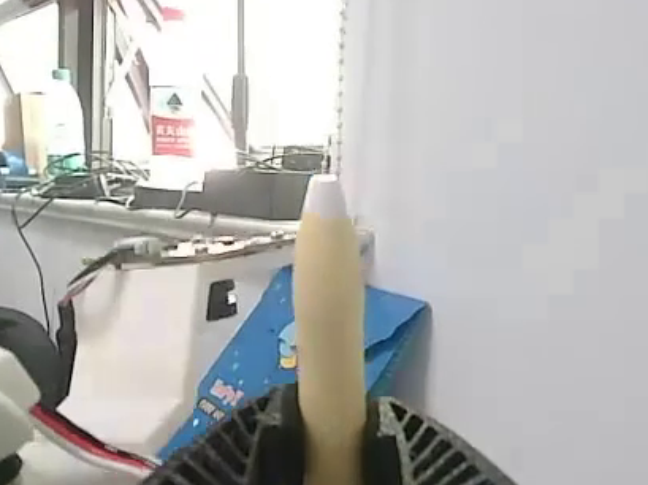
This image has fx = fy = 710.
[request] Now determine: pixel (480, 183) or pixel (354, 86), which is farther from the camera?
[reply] Pixel (354, 86).
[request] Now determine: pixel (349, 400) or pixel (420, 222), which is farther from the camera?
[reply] Pixel (420, 222).
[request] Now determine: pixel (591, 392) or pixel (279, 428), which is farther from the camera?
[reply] Pixel (591, 392).
